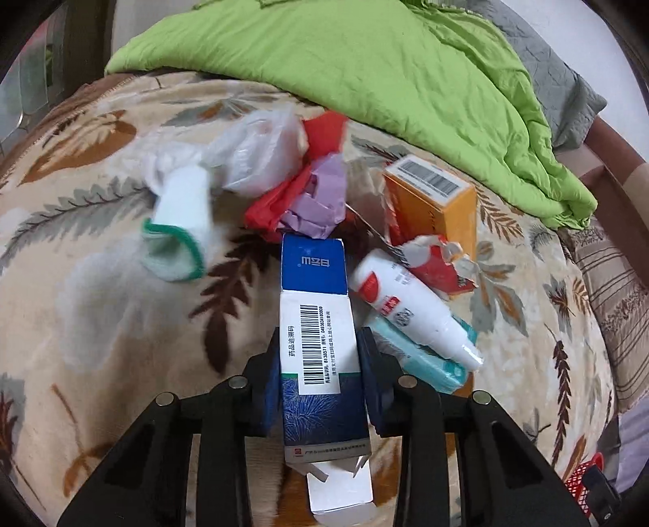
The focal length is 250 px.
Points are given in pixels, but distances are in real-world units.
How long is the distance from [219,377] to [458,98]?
60.9 centimetres

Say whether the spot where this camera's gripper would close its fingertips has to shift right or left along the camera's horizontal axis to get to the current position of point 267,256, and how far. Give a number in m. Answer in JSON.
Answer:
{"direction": "left", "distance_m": 0.036}

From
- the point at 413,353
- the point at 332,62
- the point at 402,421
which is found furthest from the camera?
the point at 332,62

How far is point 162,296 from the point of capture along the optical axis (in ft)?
0.384

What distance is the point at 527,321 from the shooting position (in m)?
0.215

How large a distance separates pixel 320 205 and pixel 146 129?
24.9 centimetres

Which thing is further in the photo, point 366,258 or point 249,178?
point 366,258

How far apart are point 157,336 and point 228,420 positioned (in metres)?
0.074

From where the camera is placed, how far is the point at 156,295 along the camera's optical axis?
116mm

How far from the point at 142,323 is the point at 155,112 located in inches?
10.83

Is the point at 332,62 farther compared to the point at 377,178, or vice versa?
the point at 332,62

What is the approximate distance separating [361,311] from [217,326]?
0.087 meters

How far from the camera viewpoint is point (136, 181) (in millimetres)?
155

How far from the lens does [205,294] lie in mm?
128

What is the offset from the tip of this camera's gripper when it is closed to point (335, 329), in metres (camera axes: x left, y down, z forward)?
(-0.005, -0.010, -0.029)

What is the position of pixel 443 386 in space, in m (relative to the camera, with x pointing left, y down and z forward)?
(-0.076, 0.073, 0.132)

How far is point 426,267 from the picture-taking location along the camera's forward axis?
0.129 m

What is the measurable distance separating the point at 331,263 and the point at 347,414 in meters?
0.069

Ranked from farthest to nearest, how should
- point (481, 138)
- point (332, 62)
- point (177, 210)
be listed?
1. point (481, 138)
2. point (332, 62)
3. point (177, 210)

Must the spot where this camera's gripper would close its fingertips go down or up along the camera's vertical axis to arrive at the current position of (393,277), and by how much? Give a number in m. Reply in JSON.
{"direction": "up", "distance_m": 0.031}

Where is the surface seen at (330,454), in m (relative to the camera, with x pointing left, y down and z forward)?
(-0.003, 0.067, 0.073)

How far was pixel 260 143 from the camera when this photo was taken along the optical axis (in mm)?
101

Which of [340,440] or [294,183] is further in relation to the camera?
[294,183]

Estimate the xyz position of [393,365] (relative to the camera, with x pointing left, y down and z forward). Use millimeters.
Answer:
(-27, 37, 88)

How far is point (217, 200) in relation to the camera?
169 mm

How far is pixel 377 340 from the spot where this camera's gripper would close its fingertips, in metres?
0.033

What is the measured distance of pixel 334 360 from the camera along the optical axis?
0.093 metres
